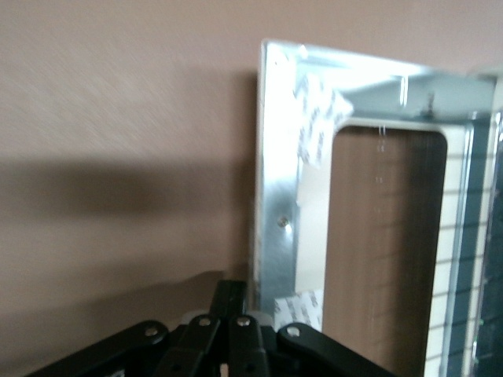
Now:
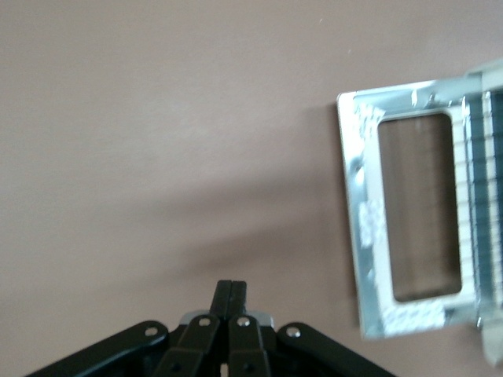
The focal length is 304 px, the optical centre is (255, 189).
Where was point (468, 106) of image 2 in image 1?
[472, 132]
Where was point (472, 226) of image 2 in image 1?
[445, 332]
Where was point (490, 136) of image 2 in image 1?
[489, 189]
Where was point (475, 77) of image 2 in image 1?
[487, 83]
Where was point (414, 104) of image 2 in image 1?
[401, 106]
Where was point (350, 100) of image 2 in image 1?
[291, 63]
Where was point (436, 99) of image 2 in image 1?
[435, 106]
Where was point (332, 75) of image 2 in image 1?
[256, 11]
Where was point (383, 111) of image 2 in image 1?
[349, 106]
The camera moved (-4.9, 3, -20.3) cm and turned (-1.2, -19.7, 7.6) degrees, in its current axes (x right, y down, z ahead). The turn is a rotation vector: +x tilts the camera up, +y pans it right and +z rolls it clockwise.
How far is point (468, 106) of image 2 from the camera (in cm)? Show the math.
Same point in image 1: (472, 132)
Lens distortion: small
With the camera's turn undone = (472, 132) rotated by (1.2, 19.7, -7.6) degrees = (678, 51)
Shift in x = 678 − 468 = 210 px
Pixels from centre = 678 − 255 = 423 px
Depth = (focal length × move right − pixels from centre × move ahead) ÷ shift = (304 × (-4.9) − 423 × (-20.3)) ÷ 210 = (-1489.6 − (-8586.9)) ÷ 210 = 7097.3 ÷ 210 = 33.8 cm
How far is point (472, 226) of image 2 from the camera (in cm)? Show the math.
Same point in image 1: (445, 332)
Lens distortion: small
With the camera's turn undone = (445, 332) rotated by (1.2, 19.7, -7.6) degrees = (664, 333)
Shift in x = 664 − 472 = 192 px
Pixels from centre = 664 − 255 = 409 px
Depth = (focal length × move right − pixels from centre × move ahead) ÷ shift = (304 × (-4.9) − 409 × (-20.3)) ÷ 192 = (-1489.6 − (-8302.7)) ÷ 192 = 6813.1 ÷ 192 = 35.5 cm
